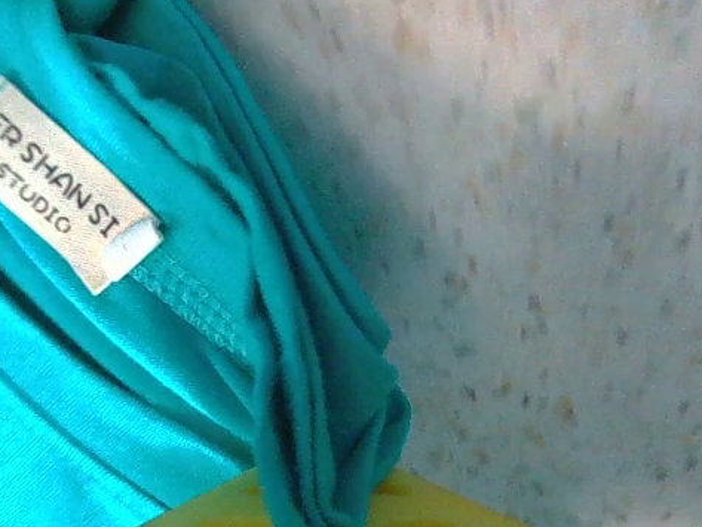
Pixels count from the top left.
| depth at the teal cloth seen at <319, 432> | 7.4 centimeters. |
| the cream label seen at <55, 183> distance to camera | 8.9 centimeters. |
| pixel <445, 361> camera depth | 10.8 centimeters. |
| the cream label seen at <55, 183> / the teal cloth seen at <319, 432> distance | 5.7 centimeters. |
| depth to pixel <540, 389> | 10.3 centimeters. |
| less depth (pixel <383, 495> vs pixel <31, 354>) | Pixel <383, 495>. |
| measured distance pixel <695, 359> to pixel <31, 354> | 11.3 centimeters. |
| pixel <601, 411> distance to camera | 10.0 centimeters. |
